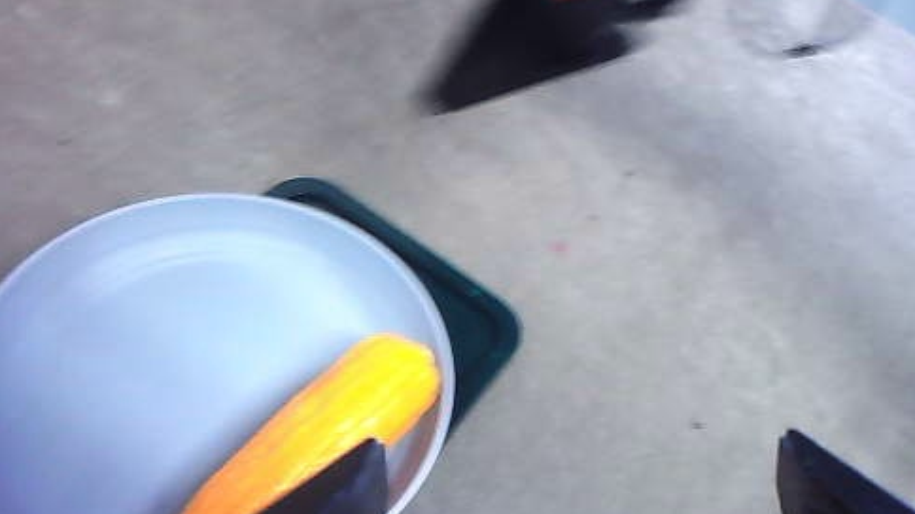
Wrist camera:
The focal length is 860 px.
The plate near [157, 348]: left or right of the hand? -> Left
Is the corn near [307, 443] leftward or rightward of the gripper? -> Left
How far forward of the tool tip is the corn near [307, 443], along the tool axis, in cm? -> Approx. 20.6 centimeters
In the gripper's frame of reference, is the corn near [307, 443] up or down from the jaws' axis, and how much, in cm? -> 13.1 centimeters down
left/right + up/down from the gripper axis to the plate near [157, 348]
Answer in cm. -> 20.5 centimeters to the left, 11.6 centimeters down
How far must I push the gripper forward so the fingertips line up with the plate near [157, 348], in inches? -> Approx. 10.4 inches
